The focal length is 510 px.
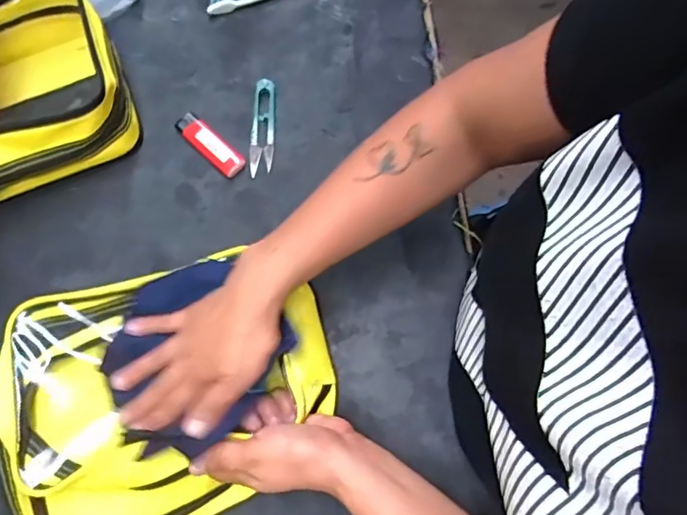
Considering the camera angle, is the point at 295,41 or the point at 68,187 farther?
the point at 295,41

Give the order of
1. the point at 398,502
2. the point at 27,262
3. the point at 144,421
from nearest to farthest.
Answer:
the point at 398,502 → the point at 144,421 → the point at 27,262

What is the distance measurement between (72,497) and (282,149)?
0.347 meters

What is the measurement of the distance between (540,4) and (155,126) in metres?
1.460

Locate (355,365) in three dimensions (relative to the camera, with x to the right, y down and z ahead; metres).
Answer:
(0.009, 0.091, 0.438)

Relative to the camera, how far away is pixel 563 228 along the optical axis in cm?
25.1

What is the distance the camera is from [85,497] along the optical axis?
1.301ft

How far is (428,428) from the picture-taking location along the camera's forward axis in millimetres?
427

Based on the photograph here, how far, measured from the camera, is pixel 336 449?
353 mm

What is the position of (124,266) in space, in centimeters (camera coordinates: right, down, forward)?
(-20.5, 0.8, 46.3)

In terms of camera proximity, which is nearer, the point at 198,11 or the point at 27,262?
the point at 27,262

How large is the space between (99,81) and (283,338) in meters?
0.268

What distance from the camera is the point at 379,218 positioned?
1.209 ft

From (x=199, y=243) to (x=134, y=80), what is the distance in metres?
0.192

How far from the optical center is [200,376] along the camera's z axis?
0.381 metres

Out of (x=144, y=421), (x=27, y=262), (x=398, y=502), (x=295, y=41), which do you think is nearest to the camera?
(x=398, y=502)

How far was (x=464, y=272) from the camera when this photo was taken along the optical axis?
0.458 meters

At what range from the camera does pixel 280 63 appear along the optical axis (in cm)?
51.5

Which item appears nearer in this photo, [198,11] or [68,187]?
[68,187]

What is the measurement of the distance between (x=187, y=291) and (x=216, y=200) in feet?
0.318

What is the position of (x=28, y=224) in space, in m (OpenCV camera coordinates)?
(-0.297, -0.031, 0.456)

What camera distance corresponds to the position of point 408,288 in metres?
0.461

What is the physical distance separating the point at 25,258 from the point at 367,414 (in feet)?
1.122
